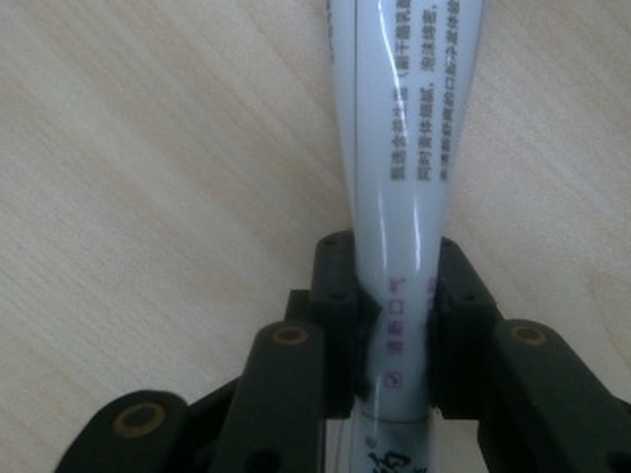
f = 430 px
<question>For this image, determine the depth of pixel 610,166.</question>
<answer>That's 4.0 in.</answer>
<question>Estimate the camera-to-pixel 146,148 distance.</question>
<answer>It's 4.3 in away.</answer>
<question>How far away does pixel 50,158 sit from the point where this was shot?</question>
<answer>I'd say 4.4 in.</answer>
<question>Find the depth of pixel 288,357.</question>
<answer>Maybe 2.5 in.</answer>
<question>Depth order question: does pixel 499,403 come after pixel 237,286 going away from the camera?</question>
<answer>no</answer>
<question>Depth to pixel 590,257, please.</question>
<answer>About 4.2 in.</answer>
